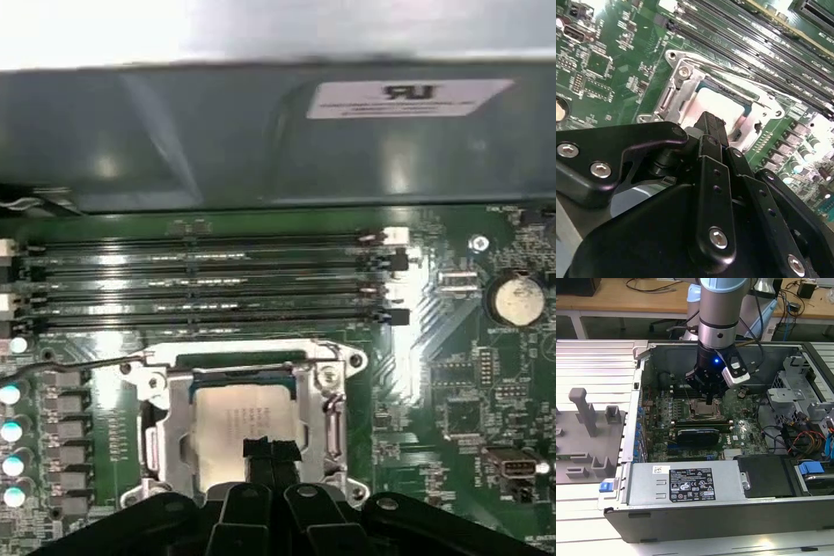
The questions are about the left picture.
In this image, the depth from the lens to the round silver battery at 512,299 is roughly 18.6 centimetres.
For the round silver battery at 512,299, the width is 2.1 centimetres.
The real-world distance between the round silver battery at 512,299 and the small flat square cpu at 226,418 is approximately 12.6 centimetres.
